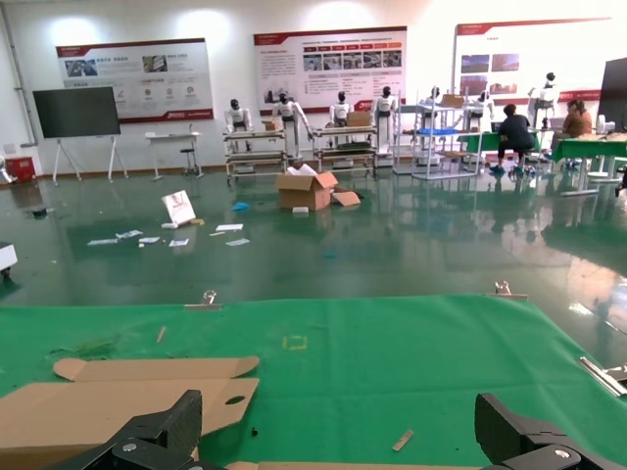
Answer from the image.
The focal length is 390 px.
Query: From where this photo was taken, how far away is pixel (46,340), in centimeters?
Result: 65.9 cm
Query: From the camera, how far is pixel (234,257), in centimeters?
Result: 329.2 cm
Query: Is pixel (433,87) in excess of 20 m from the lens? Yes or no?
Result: no
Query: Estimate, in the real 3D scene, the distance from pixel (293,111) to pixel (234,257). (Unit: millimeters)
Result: 4234 mm
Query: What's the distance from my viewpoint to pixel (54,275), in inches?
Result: 117.0 in
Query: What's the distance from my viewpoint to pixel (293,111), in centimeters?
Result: 676.9 cm
